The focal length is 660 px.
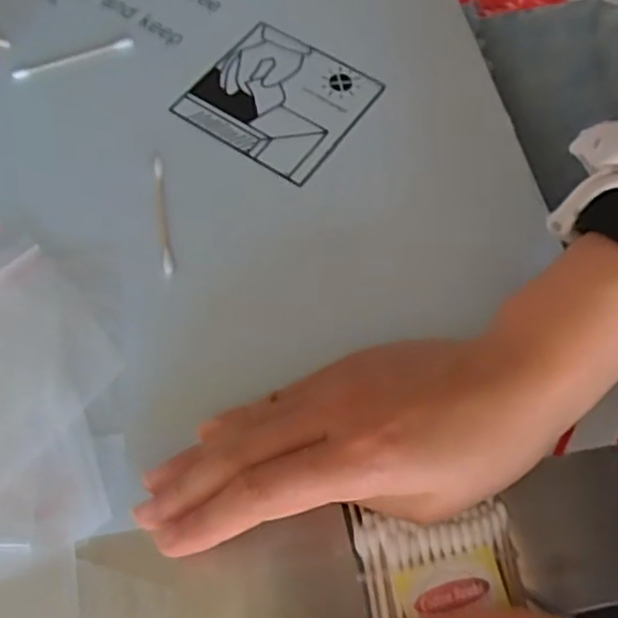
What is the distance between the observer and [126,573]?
0.260 m

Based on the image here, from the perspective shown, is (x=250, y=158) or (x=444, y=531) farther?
(x=250, y=158)

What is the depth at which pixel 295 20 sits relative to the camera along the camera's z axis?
0.410 metres

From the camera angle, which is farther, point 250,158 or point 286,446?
point 250,158

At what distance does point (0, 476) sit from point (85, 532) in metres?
0.042

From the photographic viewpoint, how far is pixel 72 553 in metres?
0.261

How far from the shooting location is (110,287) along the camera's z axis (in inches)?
12.53

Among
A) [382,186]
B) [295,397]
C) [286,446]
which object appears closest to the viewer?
[286,446]

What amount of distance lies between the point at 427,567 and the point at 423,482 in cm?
4.1

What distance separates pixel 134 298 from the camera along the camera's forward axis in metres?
0.318

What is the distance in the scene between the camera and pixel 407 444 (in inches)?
9.09

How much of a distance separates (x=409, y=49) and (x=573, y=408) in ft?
0.841

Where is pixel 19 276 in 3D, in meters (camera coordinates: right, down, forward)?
(-0.138, -0.015, 0.315)

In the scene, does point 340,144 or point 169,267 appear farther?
point 340,144

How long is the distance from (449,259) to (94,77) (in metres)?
0.233

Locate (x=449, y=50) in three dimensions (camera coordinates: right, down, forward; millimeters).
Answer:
(86, -160, 408)

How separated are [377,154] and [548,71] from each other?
130 millimetres

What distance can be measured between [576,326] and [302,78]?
0.741 ft

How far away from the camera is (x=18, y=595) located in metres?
0.255

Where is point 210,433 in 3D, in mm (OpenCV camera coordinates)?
(-40, 51, 271)

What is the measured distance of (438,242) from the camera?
342 millimetres

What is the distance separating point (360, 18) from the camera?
1.369 feet

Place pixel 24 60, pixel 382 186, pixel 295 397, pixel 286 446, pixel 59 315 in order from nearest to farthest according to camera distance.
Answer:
pixel 286 446
pixel 295 397
pixel 59 315
pixel 382 186
pixel 24 60
